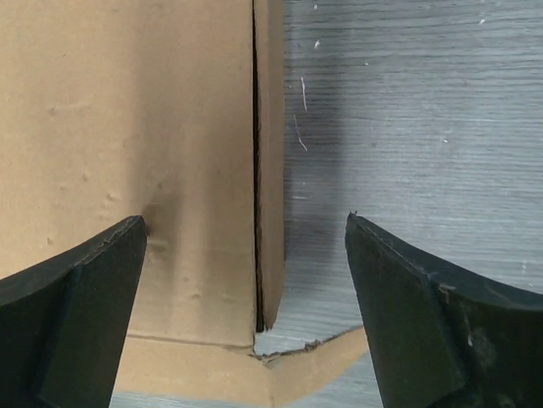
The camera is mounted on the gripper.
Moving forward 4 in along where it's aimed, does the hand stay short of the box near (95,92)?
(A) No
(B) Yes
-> (A) No
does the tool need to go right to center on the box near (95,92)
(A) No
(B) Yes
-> (A) No
